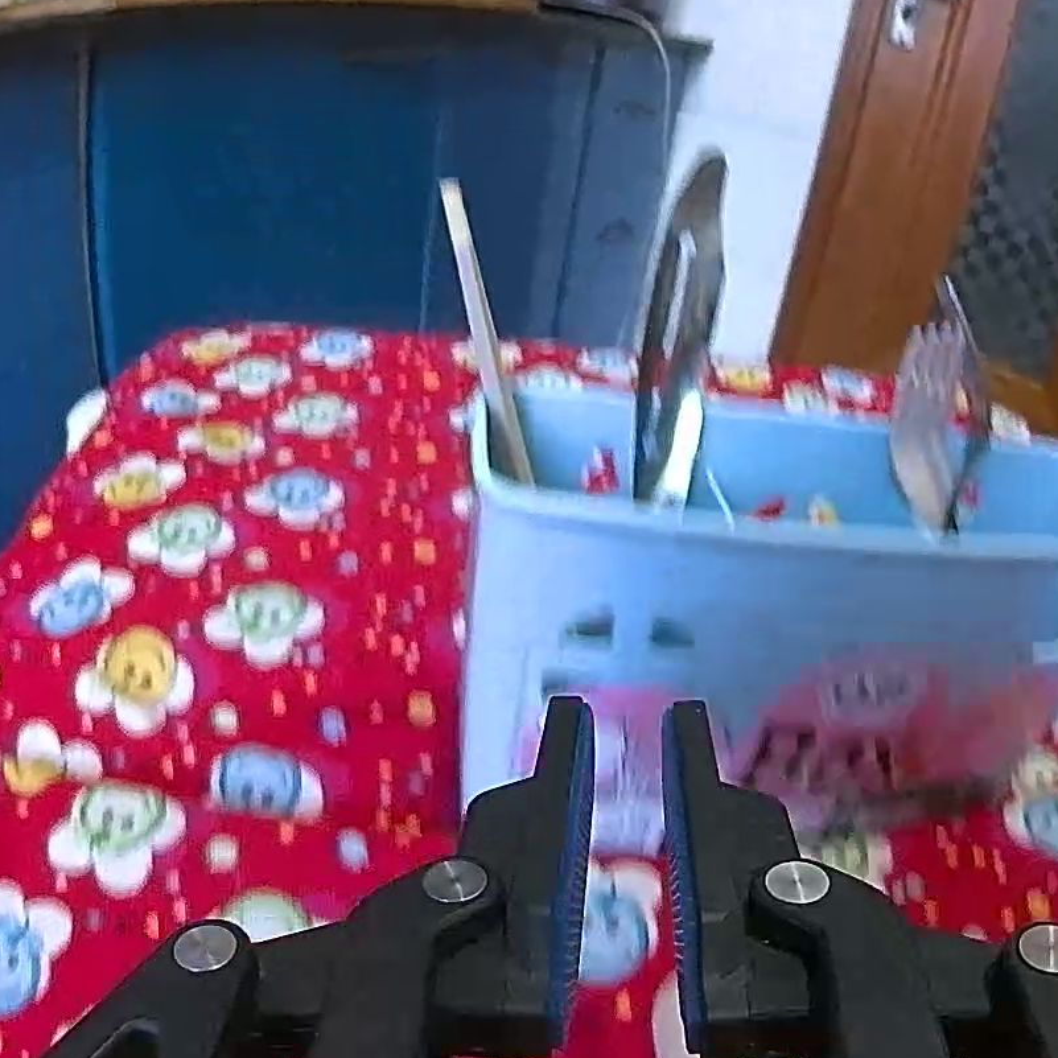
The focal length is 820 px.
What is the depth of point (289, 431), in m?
0.362
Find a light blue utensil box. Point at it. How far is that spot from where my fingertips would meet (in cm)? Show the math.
Where the fingertips would meet: at (633, 724), depth ≈ 13.1 cm
Light blue utensil box: at (927, 646), depth ≈ 19.3 cm
Forward = object depth − fingertip depth = 19.3 − 13.1 = 6.2 cm
Right of the fingertips ≈ 7.3 cm
Down from the fingertips ≈ -0.1 cm
Distance = √(forward² + right² + down²) = √(6.2² + 7.3² + (-0.1)²) = 9.6 cm
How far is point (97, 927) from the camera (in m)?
0.156
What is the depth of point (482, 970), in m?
0.071
